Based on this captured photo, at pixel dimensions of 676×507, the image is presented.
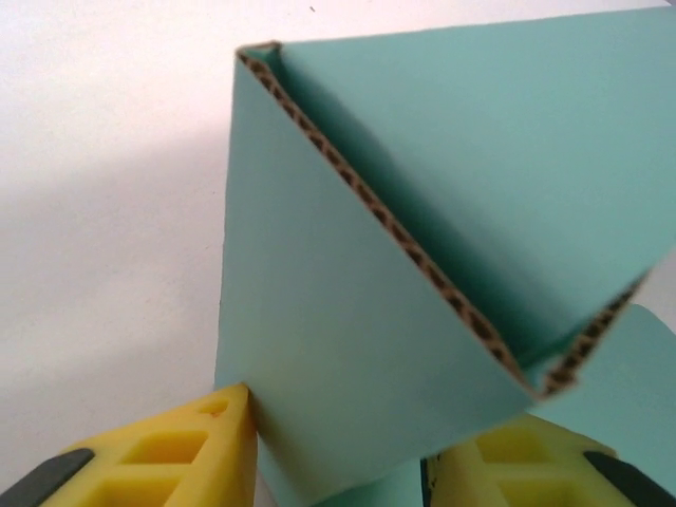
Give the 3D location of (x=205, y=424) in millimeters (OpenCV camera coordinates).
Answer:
(-22, 29, 71)

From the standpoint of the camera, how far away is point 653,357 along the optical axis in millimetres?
171

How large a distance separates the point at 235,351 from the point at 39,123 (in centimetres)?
11.9

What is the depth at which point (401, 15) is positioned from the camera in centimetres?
25.7

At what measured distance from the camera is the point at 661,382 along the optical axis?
165mm

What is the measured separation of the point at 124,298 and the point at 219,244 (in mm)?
34

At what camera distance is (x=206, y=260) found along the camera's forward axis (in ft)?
0.445

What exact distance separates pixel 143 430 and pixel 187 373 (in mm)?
49

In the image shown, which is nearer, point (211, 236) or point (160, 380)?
point (160, 380)

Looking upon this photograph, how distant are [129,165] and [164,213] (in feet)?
0.077

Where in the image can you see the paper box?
[349,317]

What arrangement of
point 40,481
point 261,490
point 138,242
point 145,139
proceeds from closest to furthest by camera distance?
1. point 40,481
2. point 261,490
3. point 138,242
4. point 145,139

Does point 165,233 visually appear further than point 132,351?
Yes

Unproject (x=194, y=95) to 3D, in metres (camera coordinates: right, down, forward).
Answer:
(-0.058, -0.065, 0.170)

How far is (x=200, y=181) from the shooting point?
15.0 cm

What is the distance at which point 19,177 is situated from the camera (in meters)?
0.130

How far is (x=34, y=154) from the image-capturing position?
0.444 ft

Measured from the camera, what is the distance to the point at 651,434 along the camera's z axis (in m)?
0.150
